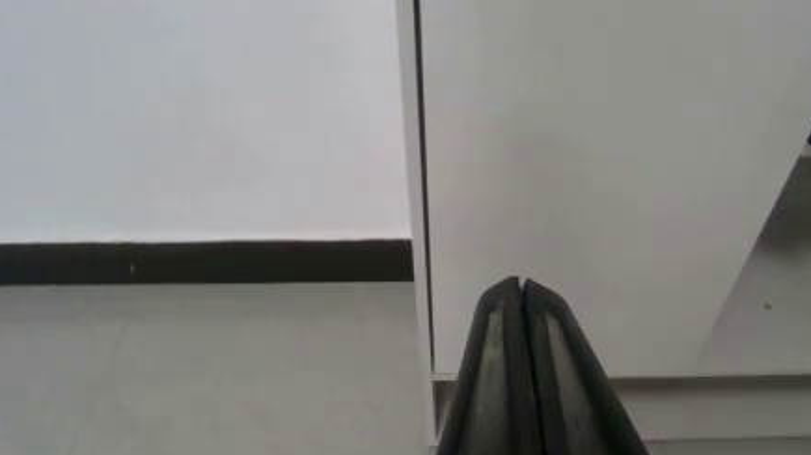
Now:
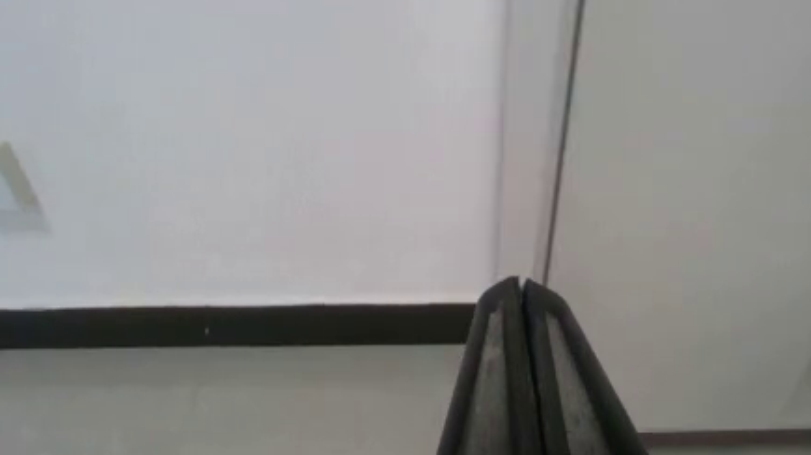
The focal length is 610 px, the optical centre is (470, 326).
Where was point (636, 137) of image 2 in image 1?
[494, 59]
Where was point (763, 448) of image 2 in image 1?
[696, 392]
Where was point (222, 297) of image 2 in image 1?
[138, 234]
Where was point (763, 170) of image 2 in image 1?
[645, 98]
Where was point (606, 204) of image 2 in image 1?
[473, 137]
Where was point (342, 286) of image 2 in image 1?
[261, 222]
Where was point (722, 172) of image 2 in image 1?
[599, 100]
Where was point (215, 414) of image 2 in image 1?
[135, 356]
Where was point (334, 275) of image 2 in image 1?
[252, 210]
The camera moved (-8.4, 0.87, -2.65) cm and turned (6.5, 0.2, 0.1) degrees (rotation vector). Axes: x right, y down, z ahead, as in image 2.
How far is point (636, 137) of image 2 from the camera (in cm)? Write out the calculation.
In image 1: (494, 59)
Lens distortion: small
Corrected for the turn = (494, 59) rotated by (-6.5, -0.2, -0.1) degrees = (491, 138)
Disparity in x = 491 − 636 = -145 px
Pixels from centre = 491 − 470 = 21 px
Depth = (focal length × move right − pixels from centre × move ahead) / disparity = (610 × (-8.4) − 21 × (-2.65)) / (-145) = (-5124 − (-55.65)) / (-145) = -5068.35 / (-145) = 35.0 cm
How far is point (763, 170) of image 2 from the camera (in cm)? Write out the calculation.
In image 1: (645, 98)
Lens distortion: small
Corrected for the turn = (645, 98) rotated by (-6.5, -0.2, -0.1) degrees = (636, 174)
Disparity in x = 636 − 763 = -127 px
Pixels from centre = 636 − 470 = 166 px
Depth = (focal length × move right − pixels from centre × move ahead) / disparity = (610 × (-8.4) − 166 × (-2.65)) / (-127) = (-5124 − (-439.9)) / (-127) = -4684.1 / (-127) = 36.9 cm
